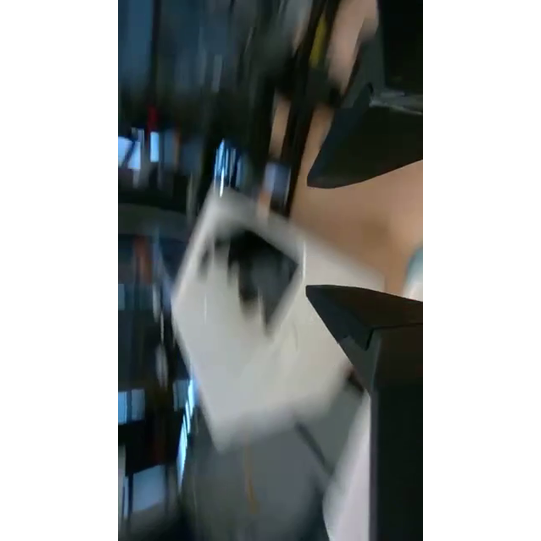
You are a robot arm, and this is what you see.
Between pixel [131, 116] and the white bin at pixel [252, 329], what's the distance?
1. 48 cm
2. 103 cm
1
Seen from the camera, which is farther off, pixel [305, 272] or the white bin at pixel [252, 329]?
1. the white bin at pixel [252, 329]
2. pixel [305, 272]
1
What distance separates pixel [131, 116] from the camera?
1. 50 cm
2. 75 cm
1
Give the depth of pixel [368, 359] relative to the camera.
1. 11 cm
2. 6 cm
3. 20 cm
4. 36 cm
2
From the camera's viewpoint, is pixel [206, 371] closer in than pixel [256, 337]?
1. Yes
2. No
1
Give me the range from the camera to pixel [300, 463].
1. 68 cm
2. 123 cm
1
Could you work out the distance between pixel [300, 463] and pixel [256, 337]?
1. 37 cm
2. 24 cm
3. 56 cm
1
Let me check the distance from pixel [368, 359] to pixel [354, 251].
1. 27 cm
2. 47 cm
2
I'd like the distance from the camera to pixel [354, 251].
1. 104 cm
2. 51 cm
2
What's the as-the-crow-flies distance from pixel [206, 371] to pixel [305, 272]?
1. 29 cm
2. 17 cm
1
